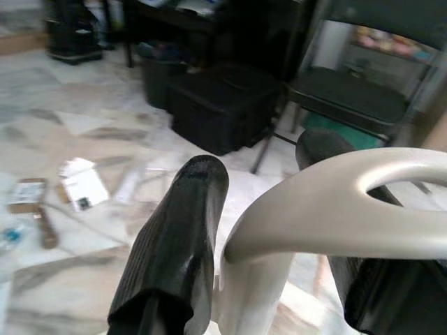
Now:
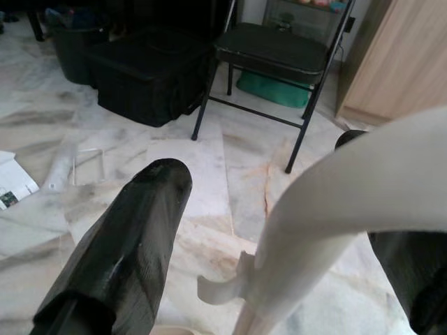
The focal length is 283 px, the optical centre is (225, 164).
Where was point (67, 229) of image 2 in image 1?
[126, 240]
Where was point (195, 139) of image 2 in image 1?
[254, 172]
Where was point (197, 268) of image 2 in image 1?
hidden
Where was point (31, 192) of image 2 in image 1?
[102, 201]
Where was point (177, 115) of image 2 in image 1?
[239, 146]
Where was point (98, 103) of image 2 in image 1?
[171, 127]
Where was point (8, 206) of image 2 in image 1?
[82, 210]
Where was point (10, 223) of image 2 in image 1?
[81, 226]
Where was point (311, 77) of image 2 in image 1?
[385, 127]
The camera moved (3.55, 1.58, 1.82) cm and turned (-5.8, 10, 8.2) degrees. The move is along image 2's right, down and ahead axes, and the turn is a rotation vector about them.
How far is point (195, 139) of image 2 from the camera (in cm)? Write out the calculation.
In image 1: (254, 172)
Lens distortion: small
Without the rotation = (254, 172) rotated by (5.8, -10, -8.2) degrees = (203, 143)
Parallax in x = 203 - 195 = 8 px, too small to triangulate
Depth ~ 116.6 cm
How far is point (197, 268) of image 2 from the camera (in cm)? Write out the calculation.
In image 1: hidden, so can't triangulate
Depth ~ 80.6 cm
